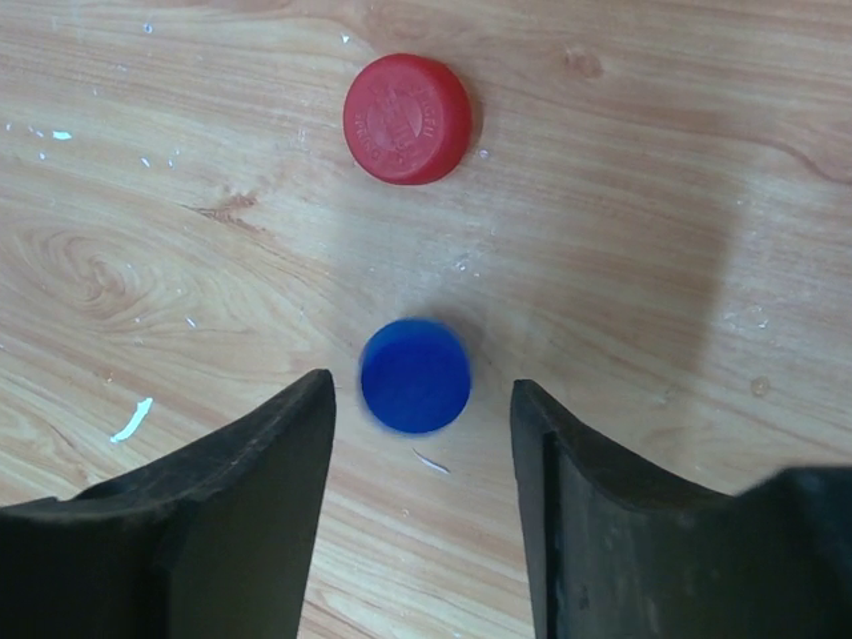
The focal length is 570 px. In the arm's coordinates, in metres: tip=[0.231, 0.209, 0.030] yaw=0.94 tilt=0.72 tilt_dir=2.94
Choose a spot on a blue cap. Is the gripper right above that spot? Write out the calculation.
Blue cap: at (414, 378)
Spot straight below the gripper: (420, 385)
Error right in the picture: about 0.000 m
Error up in the picture: about 0.004 m
Picture right, in the arm's axes = (cos(yaw), sin(yaw)) = (cos(0.94), sin(0.94)) = (0.590, 0.808)
Picture up, in the arm's axes = (-sin(yaw), cos(yaw)) = (-0.808, 0.590)
Move = error right * picture right + error up * picture up = 0.000 * (0.590, 0.808) + 0.004 * (-0.808, 0.590) = (-0.003, 0.002) m
New position = tip + move = (0.231, 0.209) + (-0.003, 0.002) = (0.228, 0.211) m
Distance to move = sqrt((-0.003)^2 + 0.002^2) = 0.004 m
Lined up (within 0.02 m)? 0.004 < 0.02, so yes
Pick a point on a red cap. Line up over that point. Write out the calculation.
Red cap: at (408, 109)
Spot straight below the gripper: (420, 385)
Error right in the picture: about -0.004 m
Error up in the picture: about 0.069 m
Picture right, in the arm's axes = (cos(yaw), sin(yaw)) = (cos(0.94), sin(0.94)) = (0.590, 0.808)
Picture up, in the arm's axes = (-sin(yaw), cos(yaw)) = (-0.808, 0.590)
Move = error right * picture right + error up * picture up = -0.004 * (0.590, 0.808) + 0.069 * (-0.808, 0.590) = (-0.058, 0.037) m
New position = tip + move = (0.231, 0.209) + (-0.058, 0.037) = (0.173, 0.246) m
Distance to move = sqrt((-0.058)^2 + 0.037^2) = 0.069 m
Lined up already (within 0.02 m)? 0.069 >= 0.02, so no
